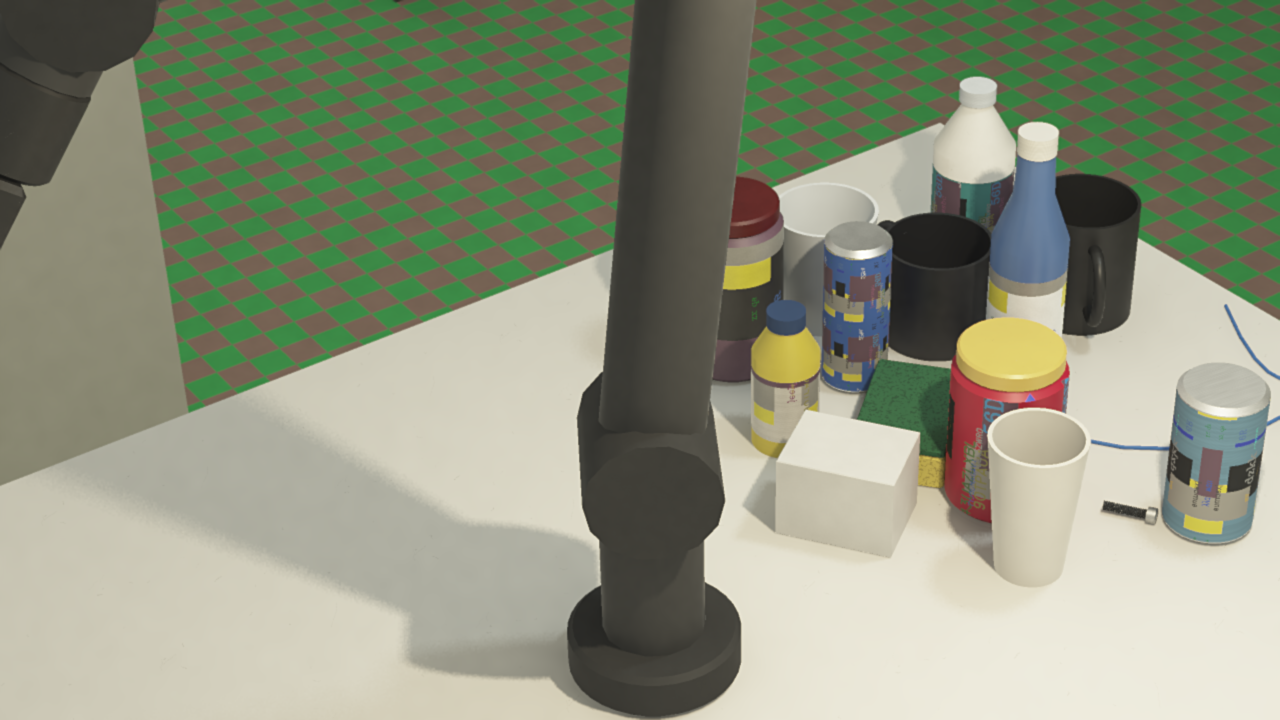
**Question:** is the box at 847,483 further away than 3 metres from cam
**Answer:** No.

**Question:** 0.9 metres: is the can at 1215,452 farther than that from the camera?
**Answer:** Yes.

**Question:** I'd like the distance from the camera to the mug at 936,293. Measure in meters.
**Answer:** 1.97

**Question:** Say the depth of the spot at 969,146. Measure in meters.
**Answer:** 2.02

**Question:** From where this photo was taken, how far away is the spot at 683,498? Measure in meters.
**Answer:** 1.57

